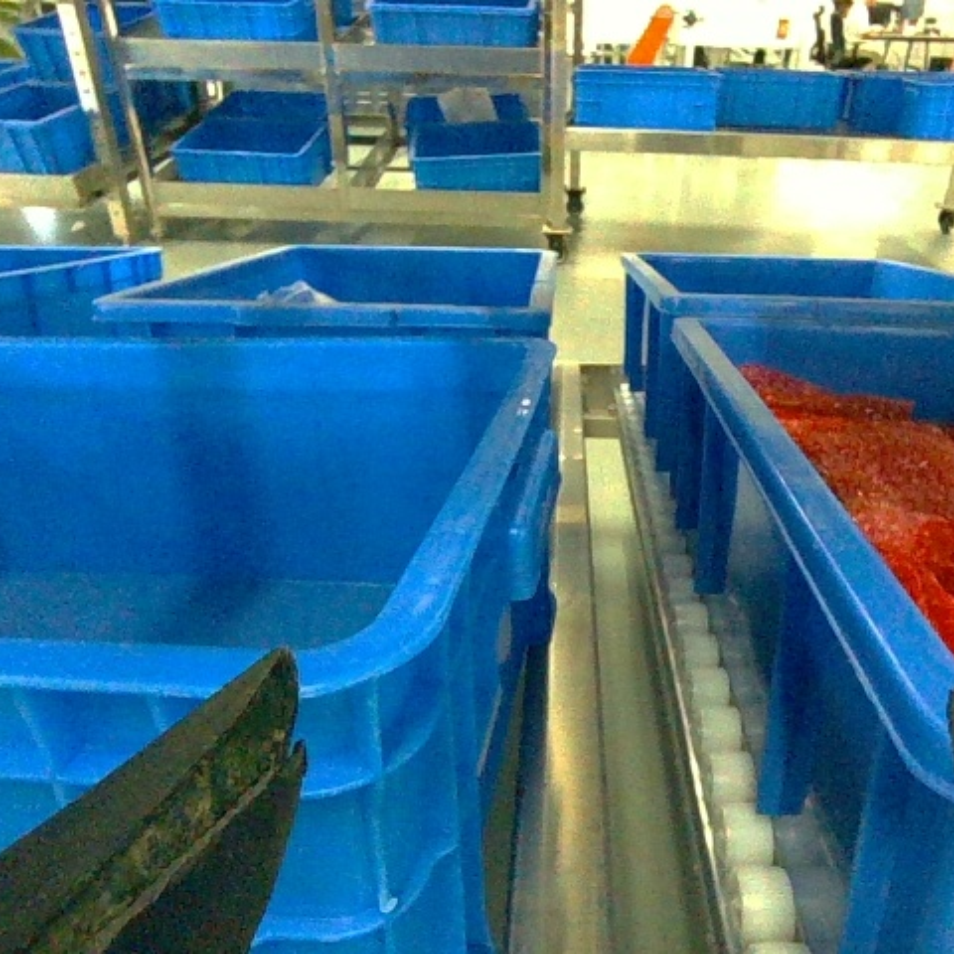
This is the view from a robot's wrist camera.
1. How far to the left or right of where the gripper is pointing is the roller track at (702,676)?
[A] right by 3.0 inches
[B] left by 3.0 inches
A
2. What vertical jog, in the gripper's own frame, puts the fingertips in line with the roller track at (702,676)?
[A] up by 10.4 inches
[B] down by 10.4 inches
B
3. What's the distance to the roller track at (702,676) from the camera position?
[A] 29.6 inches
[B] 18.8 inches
B
